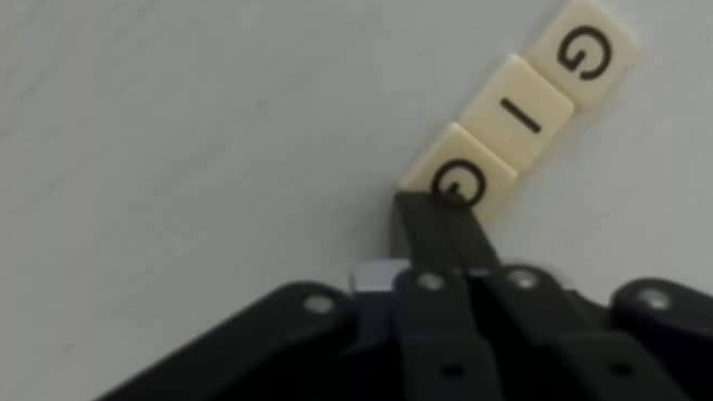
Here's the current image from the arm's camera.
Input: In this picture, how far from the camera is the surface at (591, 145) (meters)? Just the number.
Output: 0.179
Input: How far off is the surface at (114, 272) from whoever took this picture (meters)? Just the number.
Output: 0.165
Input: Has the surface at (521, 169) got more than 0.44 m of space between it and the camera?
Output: No.
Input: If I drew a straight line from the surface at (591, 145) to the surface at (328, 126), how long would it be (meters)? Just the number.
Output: 0.058
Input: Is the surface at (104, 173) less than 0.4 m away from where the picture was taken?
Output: Yes.
